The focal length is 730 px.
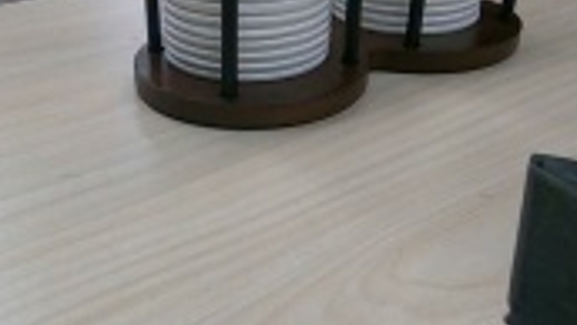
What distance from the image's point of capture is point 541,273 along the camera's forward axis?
96 millimetres

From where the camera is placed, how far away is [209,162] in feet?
0.890

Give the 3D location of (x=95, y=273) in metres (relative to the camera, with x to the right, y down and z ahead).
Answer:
(-0.057, 0.033, 0.211)

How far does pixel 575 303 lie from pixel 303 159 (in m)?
0.190

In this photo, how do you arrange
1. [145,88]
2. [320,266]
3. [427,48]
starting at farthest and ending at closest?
[427,48]
[145,88]
[320,266]

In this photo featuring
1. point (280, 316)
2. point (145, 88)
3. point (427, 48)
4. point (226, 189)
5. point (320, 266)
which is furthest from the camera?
point (427, 48)

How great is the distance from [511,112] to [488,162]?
4.8 cm

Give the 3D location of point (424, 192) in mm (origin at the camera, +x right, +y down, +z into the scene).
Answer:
(45, 10, 259)

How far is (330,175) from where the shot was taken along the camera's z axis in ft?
0.876

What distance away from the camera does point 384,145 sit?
289 mm

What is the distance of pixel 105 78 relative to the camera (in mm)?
337

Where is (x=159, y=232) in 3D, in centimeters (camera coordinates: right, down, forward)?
(-4.2, 2.3, 23.1)

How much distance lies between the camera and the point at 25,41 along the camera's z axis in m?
0.380

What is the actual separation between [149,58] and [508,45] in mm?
171

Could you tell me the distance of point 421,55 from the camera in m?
0.346

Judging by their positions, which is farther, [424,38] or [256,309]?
[424,38]

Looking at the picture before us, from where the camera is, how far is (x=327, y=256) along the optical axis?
0.741 feet

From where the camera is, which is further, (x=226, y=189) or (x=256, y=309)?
(x=226, y=189)

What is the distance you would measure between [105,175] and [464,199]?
12.5 cm

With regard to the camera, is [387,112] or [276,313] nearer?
[276,313]

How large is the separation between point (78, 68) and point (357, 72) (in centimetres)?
13.4

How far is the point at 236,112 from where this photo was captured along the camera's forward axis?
0.291 meters

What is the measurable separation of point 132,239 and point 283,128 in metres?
0.093
